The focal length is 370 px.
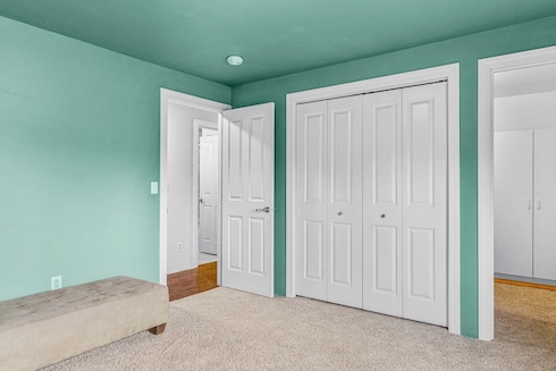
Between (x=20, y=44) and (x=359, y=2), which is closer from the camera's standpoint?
(x=359, y=2)

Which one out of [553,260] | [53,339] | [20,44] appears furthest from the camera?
[553,260]

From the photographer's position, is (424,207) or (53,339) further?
(424,207)

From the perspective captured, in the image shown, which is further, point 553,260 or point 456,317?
point 553,260

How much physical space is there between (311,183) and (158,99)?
67.0 inches

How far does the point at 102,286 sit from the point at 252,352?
4.08 ft

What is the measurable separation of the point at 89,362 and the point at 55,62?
2191mm

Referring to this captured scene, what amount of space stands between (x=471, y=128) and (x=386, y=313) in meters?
1.74

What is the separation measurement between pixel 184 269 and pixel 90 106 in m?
2.82

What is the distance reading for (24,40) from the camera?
9.16ft

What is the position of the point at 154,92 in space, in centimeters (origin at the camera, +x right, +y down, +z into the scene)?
(-117, -89, 362)

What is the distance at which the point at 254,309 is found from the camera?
11.5ft

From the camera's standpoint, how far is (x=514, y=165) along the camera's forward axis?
4.41 metres

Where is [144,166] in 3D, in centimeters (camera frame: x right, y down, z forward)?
(-123, -18, 353)

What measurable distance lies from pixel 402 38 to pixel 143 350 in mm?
3017

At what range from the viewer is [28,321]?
221 cm

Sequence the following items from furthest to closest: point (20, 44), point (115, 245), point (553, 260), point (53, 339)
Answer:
1. point (553, 260)
2. point (115, 245)
3. point (20, 44)
4. point (53, 339)

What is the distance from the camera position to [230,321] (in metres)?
3.20

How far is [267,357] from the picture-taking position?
2.48 meters

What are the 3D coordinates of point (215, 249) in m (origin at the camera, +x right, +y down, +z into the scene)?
(-1.04, 1.06, 6.26)

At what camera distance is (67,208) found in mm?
3010

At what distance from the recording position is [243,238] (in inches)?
163

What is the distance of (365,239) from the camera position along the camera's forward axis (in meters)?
3.38
